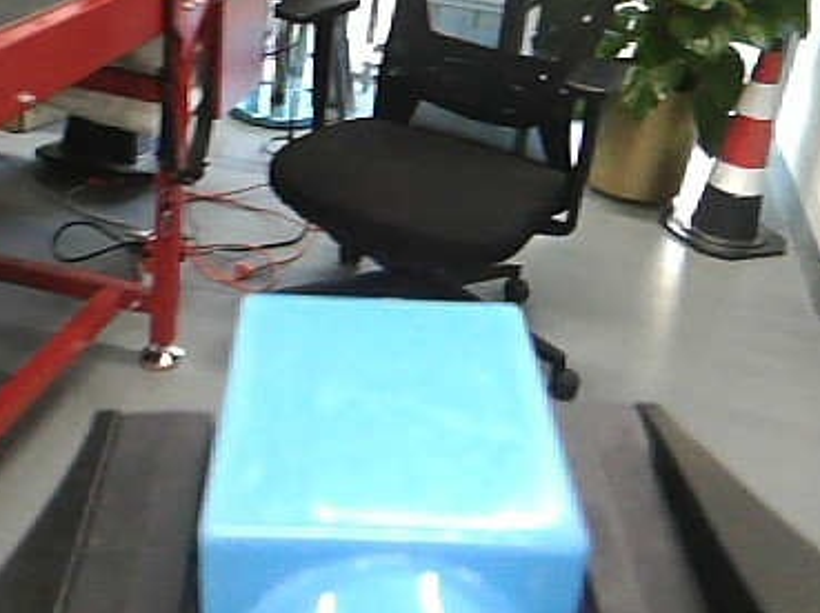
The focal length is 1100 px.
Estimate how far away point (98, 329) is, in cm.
196.9
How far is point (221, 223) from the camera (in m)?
2.595
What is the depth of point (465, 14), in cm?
219.7
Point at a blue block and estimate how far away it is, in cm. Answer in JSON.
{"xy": [396, 543], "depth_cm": 8.1}
